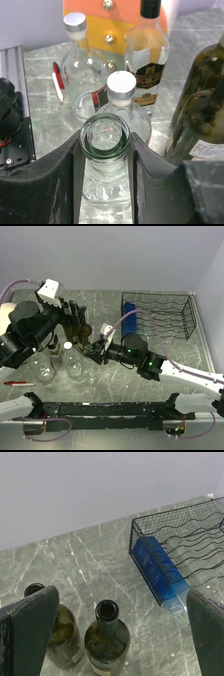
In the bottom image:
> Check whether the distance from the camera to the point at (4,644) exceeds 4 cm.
Yes
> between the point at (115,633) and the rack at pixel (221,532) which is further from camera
rack at pixel (221,532)
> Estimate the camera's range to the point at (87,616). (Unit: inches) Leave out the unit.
22.6
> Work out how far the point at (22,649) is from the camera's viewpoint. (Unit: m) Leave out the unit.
0.103
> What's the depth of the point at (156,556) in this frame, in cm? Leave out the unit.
52.1
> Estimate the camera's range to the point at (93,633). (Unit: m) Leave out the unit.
0.338
